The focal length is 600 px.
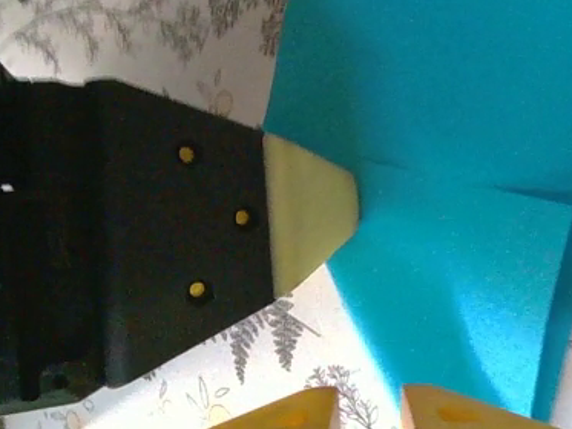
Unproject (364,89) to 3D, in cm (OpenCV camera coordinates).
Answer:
(2.1, -3.3, 15.5)

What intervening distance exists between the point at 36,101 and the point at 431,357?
0.343 ft

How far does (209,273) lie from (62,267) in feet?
0.091

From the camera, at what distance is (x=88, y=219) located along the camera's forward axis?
12.2 cm

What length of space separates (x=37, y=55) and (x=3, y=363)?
166 millimetres

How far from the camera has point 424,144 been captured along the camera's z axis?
14.5cm

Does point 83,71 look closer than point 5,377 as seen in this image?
No

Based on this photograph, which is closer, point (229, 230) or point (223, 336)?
point (229, 230)

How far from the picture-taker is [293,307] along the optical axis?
175 millimetres

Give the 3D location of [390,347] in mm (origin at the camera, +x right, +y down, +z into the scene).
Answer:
(27, 34, 155)

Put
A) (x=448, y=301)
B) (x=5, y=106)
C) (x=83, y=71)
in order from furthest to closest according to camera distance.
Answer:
(x=83, y=71)
(x=448, y=301)
(x=5, y=106)

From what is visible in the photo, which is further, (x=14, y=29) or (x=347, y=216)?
(x=14, y=29)

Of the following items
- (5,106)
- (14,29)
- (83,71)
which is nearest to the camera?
(5,106)

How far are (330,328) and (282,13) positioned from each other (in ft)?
0.298

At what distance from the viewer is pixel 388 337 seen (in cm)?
15.5

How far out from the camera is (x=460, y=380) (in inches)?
5.62

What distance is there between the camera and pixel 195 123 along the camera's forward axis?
0.122 m

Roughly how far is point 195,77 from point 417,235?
0.092 metres

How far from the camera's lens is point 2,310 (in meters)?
0.117

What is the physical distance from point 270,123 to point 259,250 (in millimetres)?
60

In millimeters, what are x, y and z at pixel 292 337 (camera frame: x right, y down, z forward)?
(2, 36, 176)

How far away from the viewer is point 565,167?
12.4 cm

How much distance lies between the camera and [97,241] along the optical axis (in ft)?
0.397
